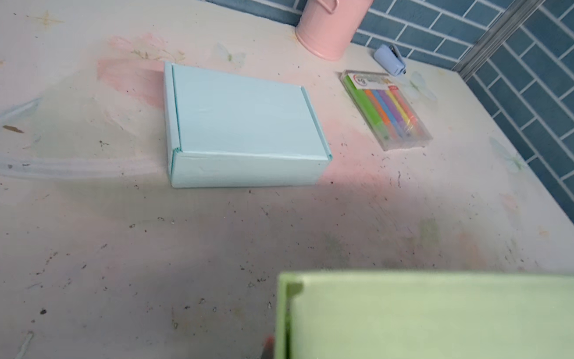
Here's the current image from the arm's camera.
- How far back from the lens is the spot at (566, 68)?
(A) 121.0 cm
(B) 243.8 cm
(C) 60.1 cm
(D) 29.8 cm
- (C) 60.1 cm
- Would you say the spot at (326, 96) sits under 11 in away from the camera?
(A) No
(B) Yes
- (A) No
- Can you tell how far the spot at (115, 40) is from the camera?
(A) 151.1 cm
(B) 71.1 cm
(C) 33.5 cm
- (C) 33.5 cm
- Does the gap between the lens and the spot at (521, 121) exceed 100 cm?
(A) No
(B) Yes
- (A) No
